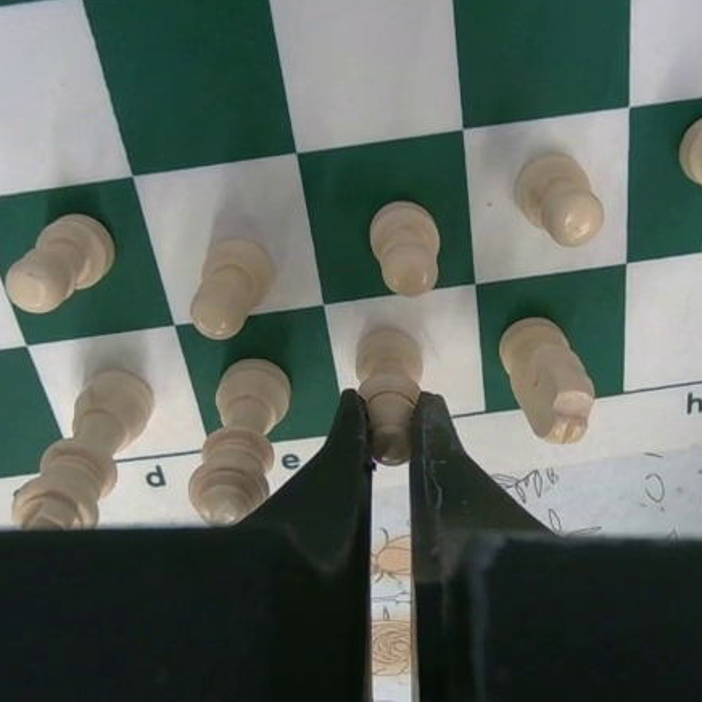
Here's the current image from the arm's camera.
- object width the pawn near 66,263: 1.4 cm.
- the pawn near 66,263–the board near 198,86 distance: 4.6 cm.
